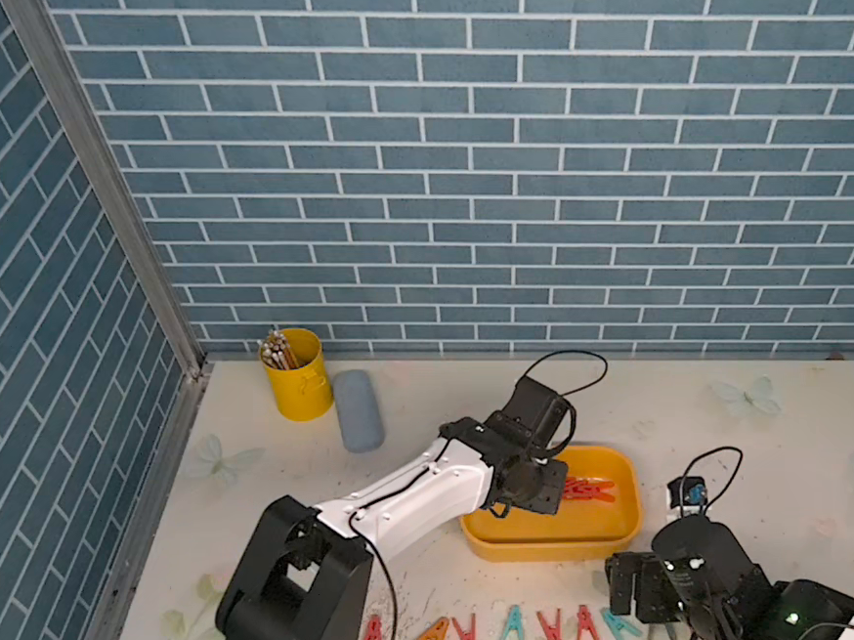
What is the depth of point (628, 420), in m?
1.142
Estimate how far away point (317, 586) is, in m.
0.510
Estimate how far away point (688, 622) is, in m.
0.680
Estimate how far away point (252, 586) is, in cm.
53.8
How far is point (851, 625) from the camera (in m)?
0.548
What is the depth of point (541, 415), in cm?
75.7
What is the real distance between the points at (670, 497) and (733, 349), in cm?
60.8
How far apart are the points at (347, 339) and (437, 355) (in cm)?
15.8
